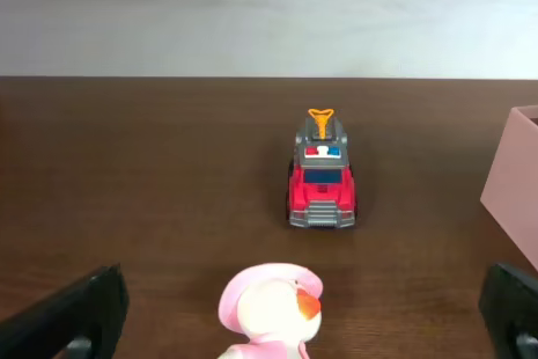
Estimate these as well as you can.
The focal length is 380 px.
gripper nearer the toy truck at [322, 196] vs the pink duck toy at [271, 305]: pink duck toy
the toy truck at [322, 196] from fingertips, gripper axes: 1.3 cm to the right, then 10.5 cm down, then 20.4 cm forward
